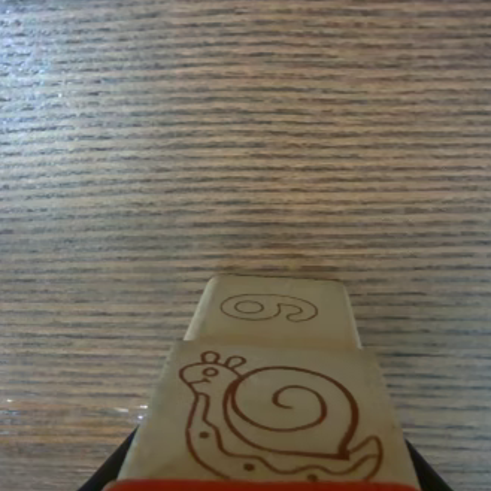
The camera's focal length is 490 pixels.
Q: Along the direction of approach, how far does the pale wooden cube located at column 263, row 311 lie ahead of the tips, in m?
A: roughly 0.005 m
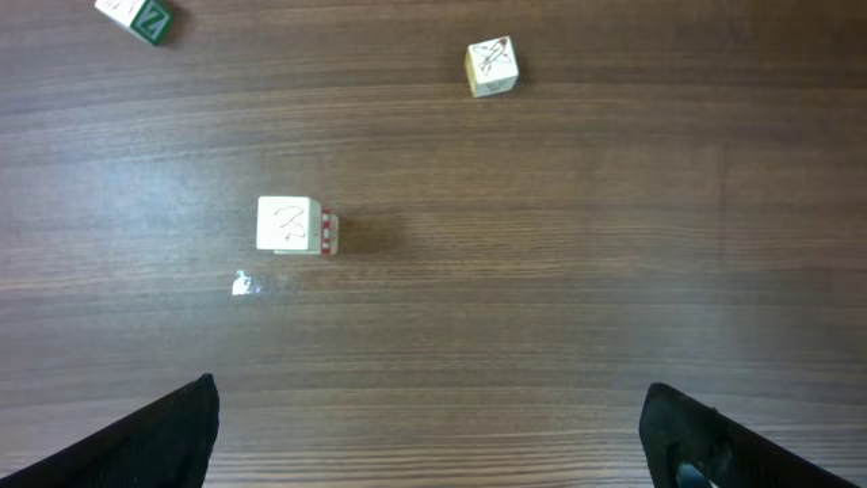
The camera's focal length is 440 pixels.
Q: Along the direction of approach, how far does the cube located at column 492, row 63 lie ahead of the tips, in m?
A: roughly 0.274 m
